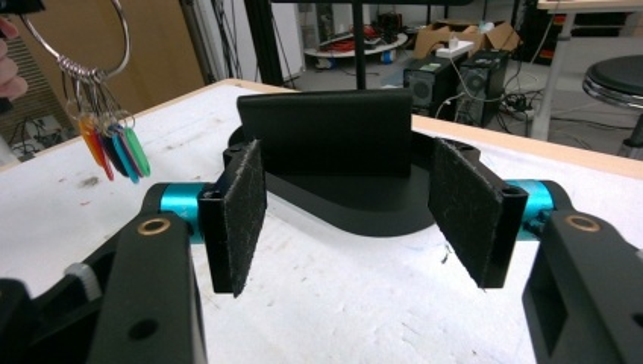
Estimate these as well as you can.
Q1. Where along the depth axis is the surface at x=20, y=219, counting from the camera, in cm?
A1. Approx. 38.9 cm

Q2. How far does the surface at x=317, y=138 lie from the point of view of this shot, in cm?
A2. Approx. 36.1 cm

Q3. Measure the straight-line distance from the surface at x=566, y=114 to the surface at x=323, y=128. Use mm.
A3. Approx. 1896 mm

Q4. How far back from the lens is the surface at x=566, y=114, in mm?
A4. Approx. 1716 mm

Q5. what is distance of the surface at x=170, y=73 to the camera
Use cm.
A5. Approx. 185.4 cm

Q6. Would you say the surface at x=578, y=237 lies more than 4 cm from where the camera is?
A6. Yes

